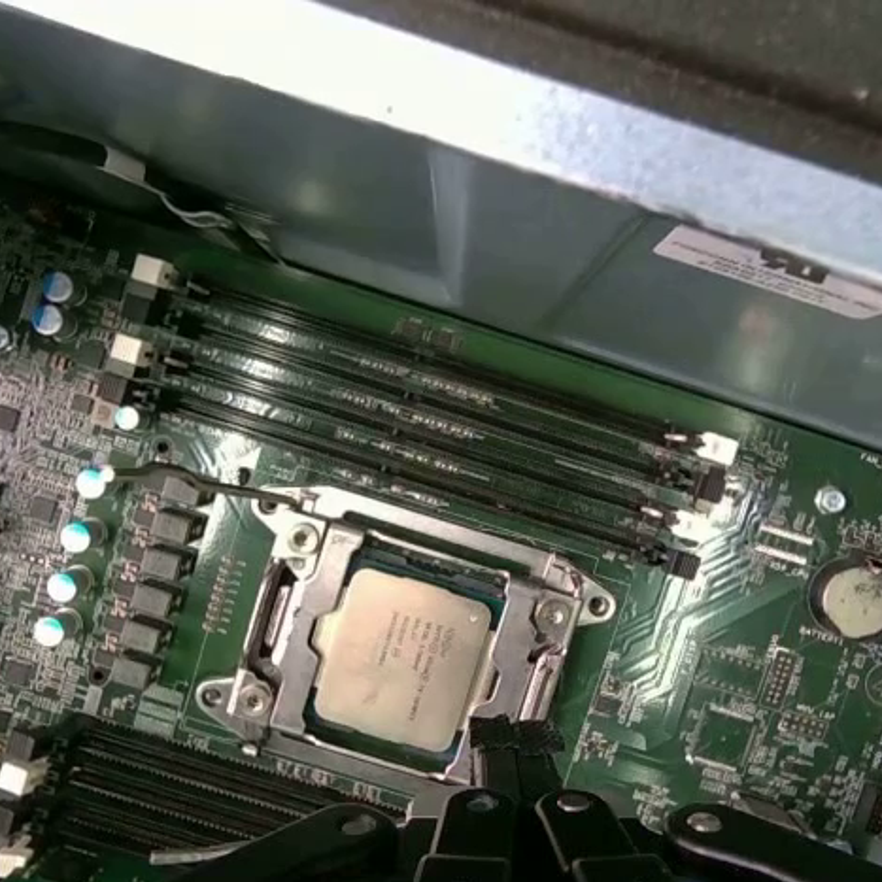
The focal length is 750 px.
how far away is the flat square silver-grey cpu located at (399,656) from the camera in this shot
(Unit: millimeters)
197 millimeters.
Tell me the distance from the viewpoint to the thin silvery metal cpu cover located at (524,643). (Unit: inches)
7.8 inches.
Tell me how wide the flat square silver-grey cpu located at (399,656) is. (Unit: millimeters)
45 millimeters.
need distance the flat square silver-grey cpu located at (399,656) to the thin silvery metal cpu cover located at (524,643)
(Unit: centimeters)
3.3 centimeters.
